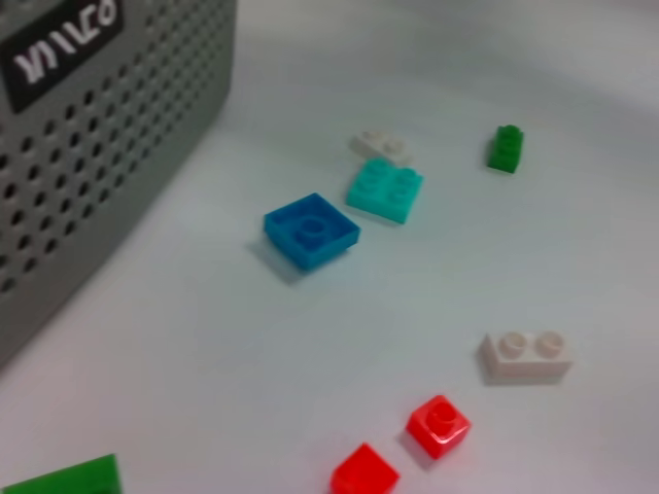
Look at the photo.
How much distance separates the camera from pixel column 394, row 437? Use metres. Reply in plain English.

Its depth is about 0.224m.

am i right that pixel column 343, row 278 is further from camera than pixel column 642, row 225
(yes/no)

No.

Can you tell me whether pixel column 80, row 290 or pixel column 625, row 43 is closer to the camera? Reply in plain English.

Should be pixel column 80, row 290.

